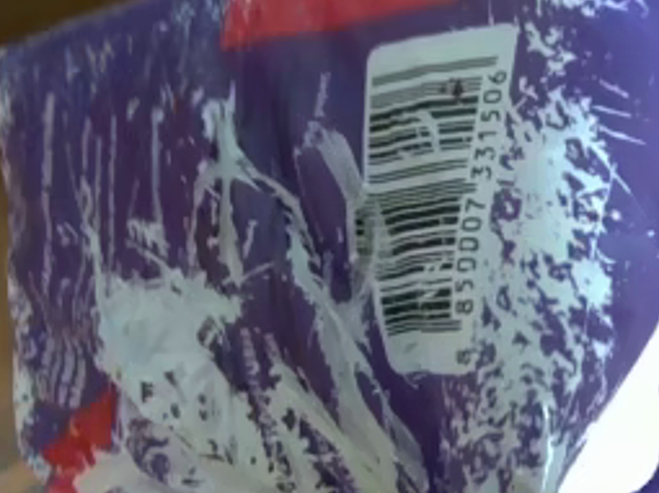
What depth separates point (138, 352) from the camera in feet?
0.469

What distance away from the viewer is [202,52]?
127mm

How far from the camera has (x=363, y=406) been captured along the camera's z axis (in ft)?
0.324

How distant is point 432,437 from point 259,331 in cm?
3.9

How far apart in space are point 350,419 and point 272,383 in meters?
0.019

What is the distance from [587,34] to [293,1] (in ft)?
0.140

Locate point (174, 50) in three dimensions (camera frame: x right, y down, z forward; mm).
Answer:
(-22, -29, 132)

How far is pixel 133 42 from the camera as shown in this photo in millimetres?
141

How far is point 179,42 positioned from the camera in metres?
0.131

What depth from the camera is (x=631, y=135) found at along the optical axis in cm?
8.6

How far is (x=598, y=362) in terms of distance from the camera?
0.083 m

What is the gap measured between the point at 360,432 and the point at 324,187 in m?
0.030

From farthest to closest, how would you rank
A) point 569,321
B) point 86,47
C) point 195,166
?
1. point 86,47
2. point 195,166
3. point 569,321

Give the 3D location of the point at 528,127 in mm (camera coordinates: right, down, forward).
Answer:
(21, -13, 87)

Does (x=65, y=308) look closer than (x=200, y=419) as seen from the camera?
No

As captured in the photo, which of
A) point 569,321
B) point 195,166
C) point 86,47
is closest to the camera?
point 569,321

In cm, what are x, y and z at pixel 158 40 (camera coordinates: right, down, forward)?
(-2.5, -3.1, 13.5)

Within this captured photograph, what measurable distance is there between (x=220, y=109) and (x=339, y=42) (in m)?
0.024

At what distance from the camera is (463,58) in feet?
0.304

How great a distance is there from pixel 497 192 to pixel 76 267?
0.091 m

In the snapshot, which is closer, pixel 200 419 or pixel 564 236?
pixel 564 236

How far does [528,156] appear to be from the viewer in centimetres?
8.7

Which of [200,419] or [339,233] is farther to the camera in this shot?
[200,419]
